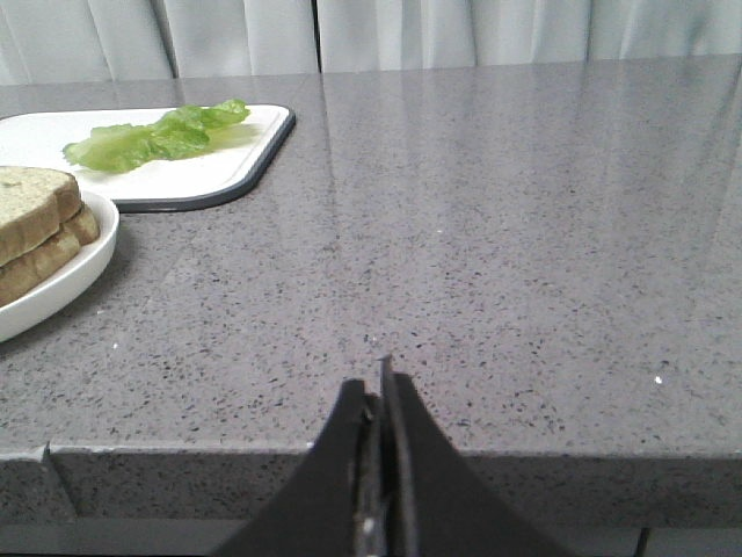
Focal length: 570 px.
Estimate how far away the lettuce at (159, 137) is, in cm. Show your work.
Actual size ≈ 14.3 cm
Edge pixels: (68, 161), (246, 116)
Apparent size = √((246 − 68)² + (161 − 116)²) = 184 px
Depth = focal length × actual size ÷ apparent size = 570 × 14.3 ÷ 184 = 44.3 cm
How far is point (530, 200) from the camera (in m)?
0.368
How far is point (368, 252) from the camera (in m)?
0.319
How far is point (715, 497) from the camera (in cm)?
19.4
